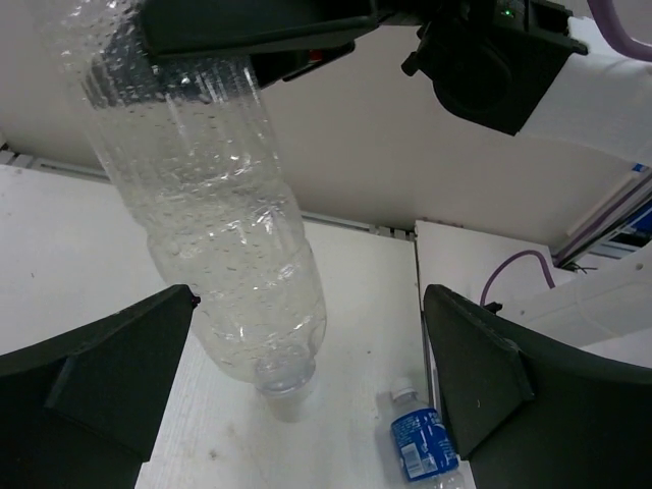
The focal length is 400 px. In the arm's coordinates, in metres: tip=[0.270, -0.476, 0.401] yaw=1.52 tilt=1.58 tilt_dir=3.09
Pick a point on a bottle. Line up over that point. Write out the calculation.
Bottle: at (426, 453)
Spot straight below the gripper: (256, 480)
Offset right in the image ~ 0.186 m
Offset up in the image ~ 0.024 m
Image right, in the arm's axes = (cos(yaw), sin(yaw)) = (cos(1.52), sin(1.52)) = (0.051, 0.999)
Image up, in the arm's axes = (-sin(yaw), cos(yaw)) = (-0.999, 0.051)
Move = offset right * image right + offset up * image up = 0.186 * (0.051, 0.999) + 0.024 * (-0.999, 0.051) = (-0.014, 0.187) m
Goal = tip + move = (0.270, -0.476) + (-0.014, 0.187) = (0.256, -0.289) m
Length of the move = sqrt((-0.014)**2 + 0.187**2) = 0.188 m
Lined up before the move (within 0.02 m)? 0.188 >= 0.02, so no
